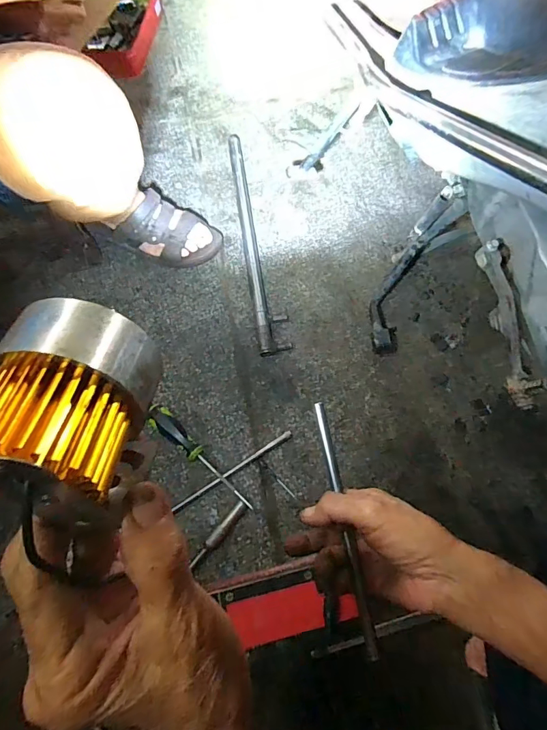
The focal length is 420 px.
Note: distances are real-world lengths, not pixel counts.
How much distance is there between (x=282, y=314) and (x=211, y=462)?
279mm

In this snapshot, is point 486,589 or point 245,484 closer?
point 486,589

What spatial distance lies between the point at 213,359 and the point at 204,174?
0.422 meters

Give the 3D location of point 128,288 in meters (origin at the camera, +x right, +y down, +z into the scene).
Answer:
(-0.262, -0.137, 0.758)

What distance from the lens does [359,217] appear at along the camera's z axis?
2.719 ft

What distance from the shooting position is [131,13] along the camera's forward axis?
1.038m

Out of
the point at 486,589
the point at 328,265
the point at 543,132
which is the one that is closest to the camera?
the point at 486,589

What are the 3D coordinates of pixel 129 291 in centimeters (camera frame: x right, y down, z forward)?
(-25.9, -13.2, 75.5)

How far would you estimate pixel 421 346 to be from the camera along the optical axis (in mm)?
728

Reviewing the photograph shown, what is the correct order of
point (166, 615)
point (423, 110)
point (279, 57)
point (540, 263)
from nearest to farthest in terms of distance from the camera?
point (166, 615) < point (423, 110) < point (540, 263) < point (279, 57)

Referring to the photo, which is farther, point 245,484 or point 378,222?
point 378,222

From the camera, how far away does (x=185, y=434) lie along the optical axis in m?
0.646

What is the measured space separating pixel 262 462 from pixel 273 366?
0.160 m

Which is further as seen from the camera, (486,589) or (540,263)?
(540,263)

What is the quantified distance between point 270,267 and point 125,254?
27.3 centimetres

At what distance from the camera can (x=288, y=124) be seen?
92.7 centimetres

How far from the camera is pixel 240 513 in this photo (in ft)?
2.007

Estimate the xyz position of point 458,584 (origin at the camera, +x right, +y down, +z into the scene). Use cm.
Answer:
(11.9, 14.1, 27.0)

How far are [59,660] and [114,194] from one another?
45.9 cm

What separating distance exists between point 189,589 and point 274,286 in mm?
650

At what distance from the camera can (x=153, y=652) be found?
0.532 feet

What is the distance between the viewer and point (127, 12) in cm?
103.4

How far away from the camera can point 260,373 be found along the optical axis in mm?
703
